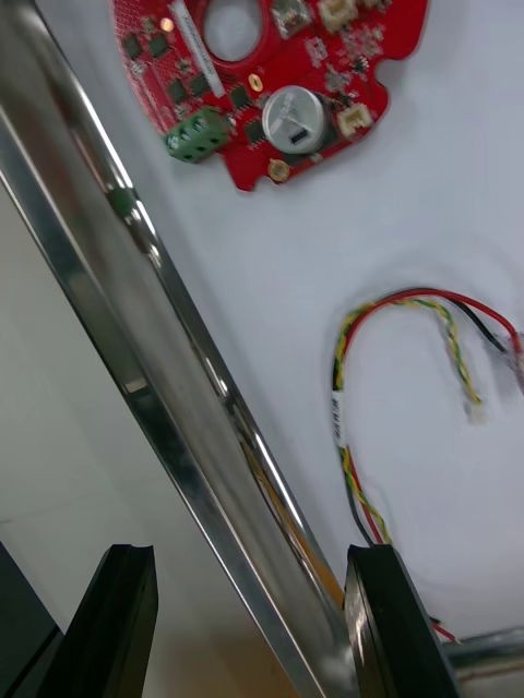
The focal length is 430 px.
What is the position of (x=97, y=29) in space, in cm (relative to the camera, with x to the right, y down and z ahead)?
(-4.8, -9.9, 13.2)

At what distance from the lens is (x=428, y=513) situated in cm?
17.2

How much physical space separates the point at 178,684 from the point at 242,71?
285 mm

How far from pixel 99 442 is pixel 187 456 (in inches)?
2.34

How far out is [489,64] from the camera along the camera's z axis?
0.123 m

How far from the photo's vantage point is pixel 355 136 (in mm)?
122

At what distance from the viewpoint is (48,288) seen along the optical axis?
165mm

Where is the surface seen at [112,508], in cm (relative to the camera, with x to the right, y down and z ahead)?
(-6.4, 7.3, 19.5)

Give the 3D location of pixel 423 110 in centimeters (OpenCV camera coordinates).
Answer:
(5.1, -7.2, 12.8)

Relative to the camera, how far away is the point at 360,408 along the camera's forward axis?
0.161 m

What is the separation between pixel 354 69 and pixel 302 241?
0.166ft

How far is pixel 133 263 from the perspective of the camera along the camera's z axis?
0.462 feet

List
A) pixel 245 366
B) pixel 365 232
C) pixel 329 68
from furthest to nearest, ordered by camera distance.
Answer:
pixel 245 366
pixel 365 232
pixel 329 68

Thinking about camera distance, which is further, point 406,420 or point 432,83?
point 406,420

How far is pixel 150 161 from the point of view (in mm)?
144

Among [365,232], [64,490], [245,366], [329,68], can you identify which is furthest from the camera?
[64,490]

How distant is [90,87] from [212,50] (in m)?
0.042

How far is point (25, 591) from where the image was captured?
0.723ft

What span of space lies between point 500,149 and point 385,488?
0.125 metres

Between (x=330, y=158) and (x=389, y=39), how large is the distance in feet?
0.110

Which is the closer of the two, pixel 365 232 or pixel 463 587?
pixel 365 232

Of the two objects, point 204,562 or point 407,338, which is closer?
point 407,338

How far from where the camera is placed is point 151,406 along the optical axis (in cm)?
13.8
